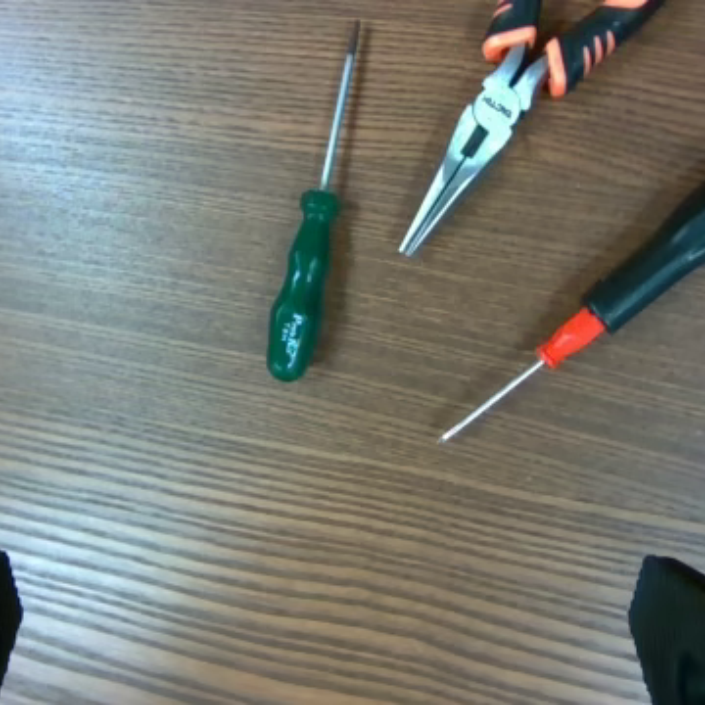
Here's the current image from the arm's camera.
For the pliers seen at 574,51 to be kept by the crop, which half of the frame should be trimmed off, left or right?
left
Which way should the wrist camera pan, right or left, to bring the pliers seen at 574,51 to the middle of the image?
right
